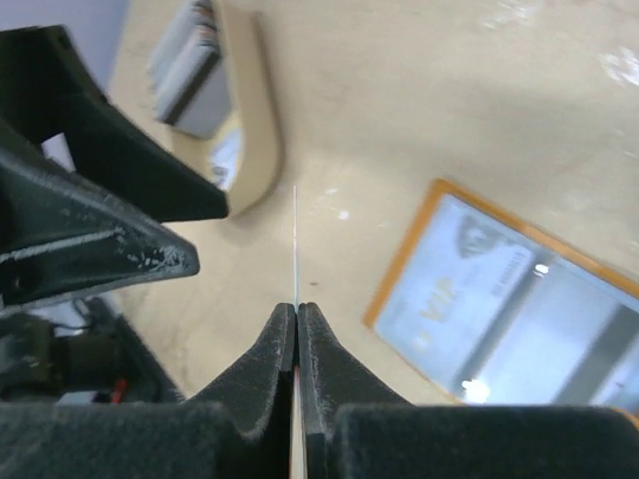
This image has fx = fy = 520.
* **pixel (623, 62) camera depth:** 0.242 m
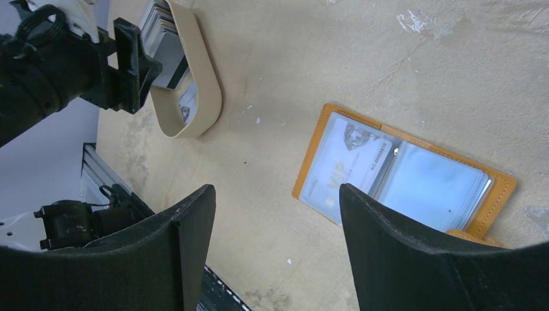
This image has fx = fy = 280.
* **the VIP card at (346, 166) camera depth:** 0.252 m
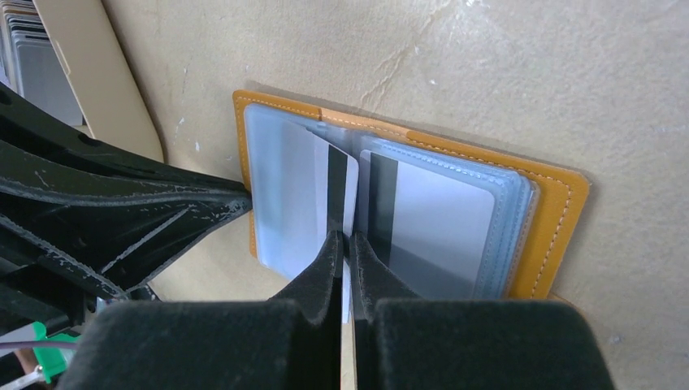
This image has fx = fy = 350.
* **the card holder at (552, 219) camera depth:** 0.104 m
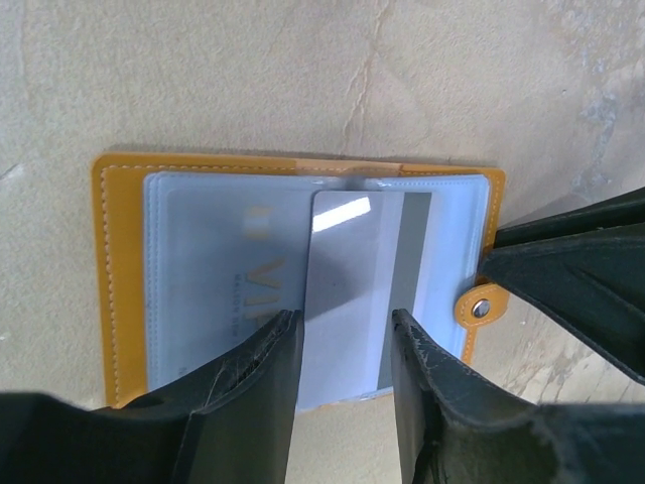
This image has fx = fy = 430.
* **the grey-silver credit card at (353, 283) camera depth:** 0.163 m
